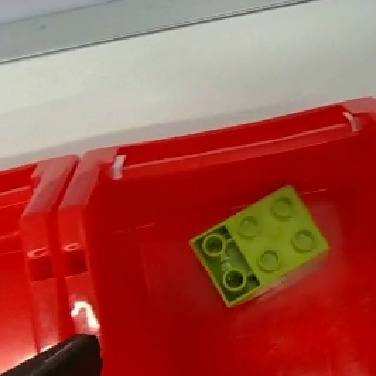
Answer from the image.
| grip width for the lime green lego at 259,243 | 3 cm |
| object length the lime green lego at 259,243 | 5 cm |
